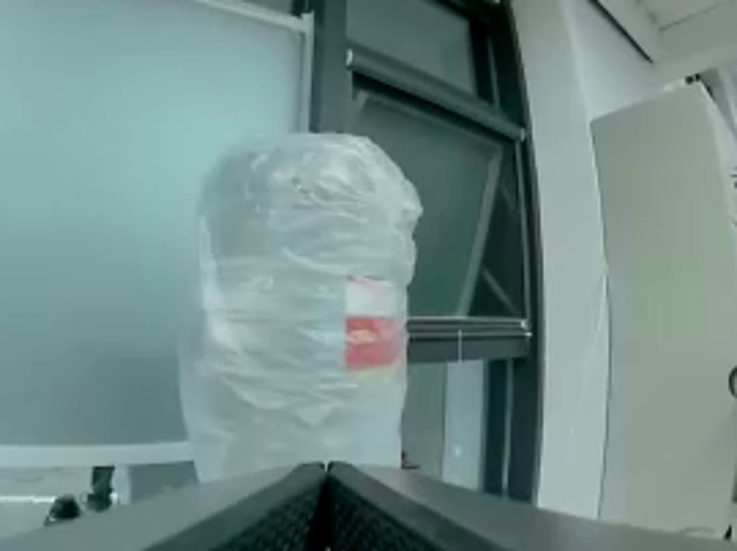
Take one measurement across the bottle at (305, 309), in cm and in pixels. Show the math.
Actual size ≈ 22.7 cm
Edges: (197, 301), (404, 317)
Size in pixels = √((404 - 197)² + (317 - 301)²) = 208 px
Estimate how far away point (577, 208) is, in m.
1.34
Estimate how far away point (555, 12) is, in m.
1.45
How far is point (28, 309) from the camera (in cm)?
76.0
